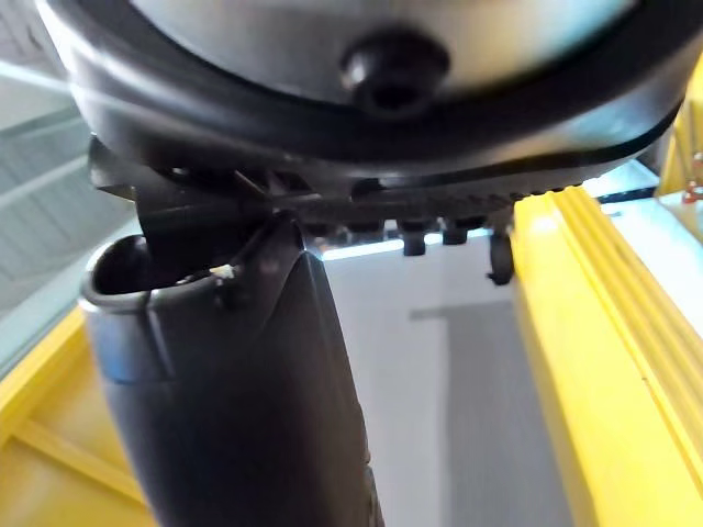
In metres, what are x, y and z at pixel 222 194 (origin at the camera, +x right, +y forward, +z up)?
(-0.027, 0.066, 0.015)

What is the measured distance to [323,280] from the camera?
0.076m

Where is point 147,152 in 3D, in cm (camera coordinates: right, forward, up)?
(-3.9, 6.1, 2.1)

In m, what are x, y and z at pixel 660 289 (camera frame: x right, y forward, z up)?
(0.204, 0.222, -0.014)

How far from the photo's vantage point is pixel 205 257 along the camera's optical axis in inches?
2.74

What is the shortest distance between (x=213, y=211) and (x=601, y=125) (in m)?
0.075

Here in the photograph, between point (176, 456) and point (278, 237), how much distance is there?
0.130 ft

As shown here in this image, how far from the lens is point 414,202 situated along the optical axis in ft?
0.253

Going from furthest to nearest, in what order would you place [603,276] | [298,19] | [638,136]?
[603,276] → [638,136] → [298,19]

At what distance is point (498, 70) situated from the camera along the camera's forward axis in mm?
52

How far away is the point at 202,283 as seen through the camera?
0.159ft

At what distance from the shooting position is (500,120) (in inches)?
2.21

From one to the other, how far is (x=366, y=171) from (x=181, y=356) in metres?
0.043

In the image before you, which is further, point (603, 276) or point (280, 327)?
point (603, 276)

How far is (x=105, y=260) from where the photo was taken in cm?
6.2

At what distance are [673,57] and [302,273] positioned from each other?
7.3 centimetres

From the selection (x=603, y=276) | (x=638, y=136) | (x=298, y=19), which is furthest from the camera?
(x=603, y=276)

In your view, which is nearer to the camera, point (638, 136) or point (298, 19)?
point (298, 19)

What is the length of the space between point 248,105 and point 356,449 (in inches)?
3.00

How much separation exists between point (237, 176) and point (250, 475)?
5.6 centimetres

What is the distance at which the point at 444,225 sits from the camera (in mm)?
92

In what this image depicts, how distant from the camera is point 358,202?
2.98 inches
